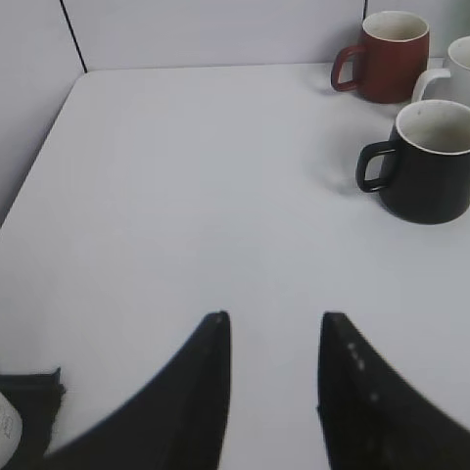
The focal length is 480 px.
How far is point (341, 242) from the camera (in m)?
0.454
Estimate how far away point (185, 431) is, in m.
0.070
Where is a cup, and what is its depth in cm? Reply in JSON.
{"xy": [394, 44], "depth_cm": 54.7}
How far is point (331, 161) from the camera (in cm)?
53.5
